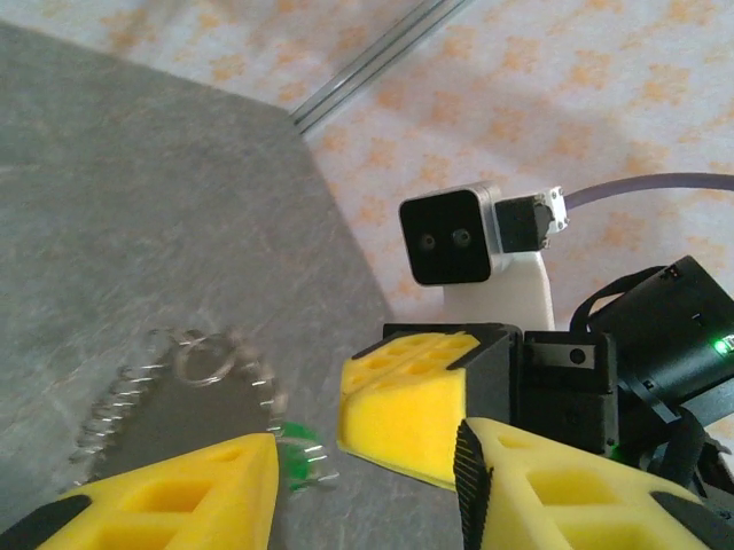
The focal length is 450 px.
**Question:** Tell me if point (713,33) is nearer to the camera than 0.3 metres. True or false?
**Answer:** false

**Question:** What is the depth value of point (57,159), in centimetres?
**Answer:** About 36.9 centimetres.

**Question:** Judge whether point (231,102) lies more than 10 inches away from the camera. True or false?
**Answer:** true

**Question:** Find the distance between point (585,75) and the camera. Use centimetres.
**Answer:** Close to 59.8 centimetres.

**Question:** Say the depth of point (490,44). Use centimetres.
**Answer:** It's roughly 64.6 centimetres from the lens.

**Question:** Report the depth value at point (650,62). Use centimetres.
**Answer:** Somewhere near 56.5 centimetres.

